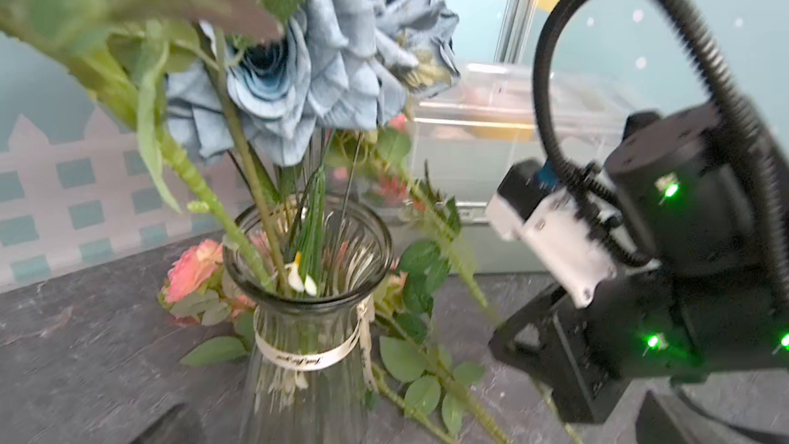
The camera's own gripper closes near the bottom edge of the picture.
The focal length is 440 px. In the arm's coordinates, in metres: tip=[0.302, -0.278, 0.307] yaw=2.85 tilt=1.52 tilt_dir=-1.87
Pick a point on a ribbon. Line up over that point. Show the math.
Ribbon: pixel (308, 358)
Where the gripper would land: below the picture
Error right in the picture ≈ -0.048 m
Error up in the picture ≈ 0.124 m
Picture right, in the arm's axes = (cos(yaw), sin(yaw)) = (cos(2.85), sin(2.85)) = (-0.958, 0.287)
Picture up, in the arm's axes = (-sin(yaw), cos(yaw)) = (-0.287, -0.958)
Move = error right * picture right + error up * picture up = -0.048 * (-0.958, 0.287) + 0.124 * (-0.287, -0.958) = (0.010, -0.133) m
Target = tip + move = (0.302, -0.278) + (0.010, -0.133) = (0.312, -0.411) m
Distance to move = sqrt(0.010^2 + (-0.133)^2) = 0.133 m
Lined up before moving (within 0.02 m)? 0.133 >= 0.02, so no
